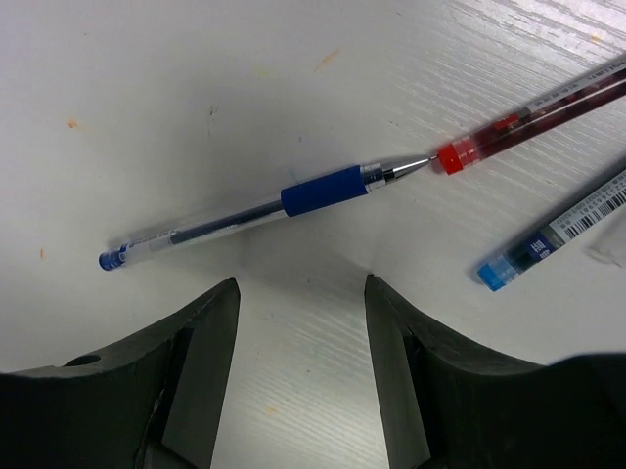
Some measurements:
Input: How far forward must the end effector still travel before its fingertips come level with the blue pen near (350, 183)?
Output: Around 1.8 cm
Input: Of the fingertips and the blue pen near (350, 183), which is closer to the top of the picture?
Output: The blue pen near (350, 183)
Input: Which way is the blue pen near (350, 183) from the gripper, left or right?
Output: Right
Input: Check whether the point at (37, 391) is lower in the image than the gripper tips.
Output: Yes
